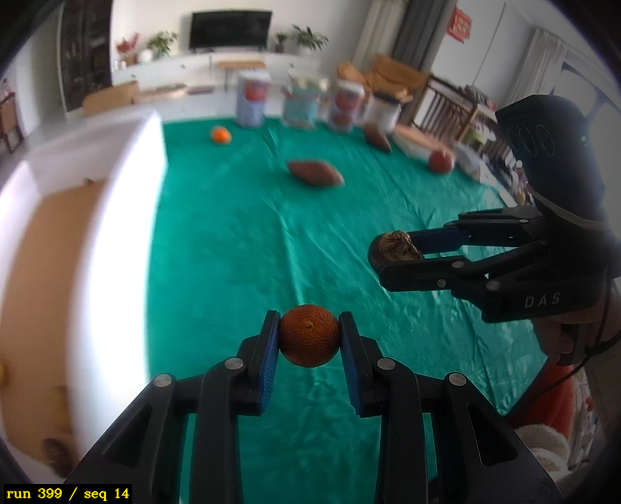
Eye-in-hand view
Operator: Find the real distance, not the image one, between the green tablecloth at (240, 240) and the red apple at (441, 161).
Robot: Close to 18.9 in.
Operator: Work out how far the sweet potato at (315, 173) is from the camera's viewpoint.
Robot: The sweet potato at (315, 173) sits about 13.0 in away.
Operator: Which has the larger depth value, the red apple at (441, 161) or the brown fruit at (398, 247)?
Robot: the red apple
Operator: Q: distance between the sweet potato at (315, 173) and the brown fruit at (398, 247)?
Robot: I'd say 8.2 in.
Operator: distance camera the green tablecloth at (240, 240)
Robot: About 10.5 in.
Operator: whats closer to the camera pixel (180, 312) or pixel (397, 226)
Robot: Pixel (180, 312) is closer.
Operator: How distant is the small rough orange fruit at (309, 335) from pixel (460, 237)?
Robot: Estimated: 5.6 in.
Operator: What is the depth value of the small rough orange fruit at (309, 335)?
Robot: Somewhere near 4.1 in.
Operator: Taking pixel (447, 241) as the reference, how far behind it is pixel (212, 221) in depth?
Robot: 4.3 in more distance.
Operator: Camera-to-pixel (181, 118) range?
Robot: Somewhere near 55.9 in.
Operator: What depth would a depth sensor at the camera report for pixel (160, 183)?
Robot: About 11.5 in.
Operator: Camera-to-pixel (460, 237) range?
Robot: I'd say 6.3 in.
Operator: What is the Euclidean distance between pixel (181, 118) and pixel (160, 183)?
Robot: About 65.0 in apart.
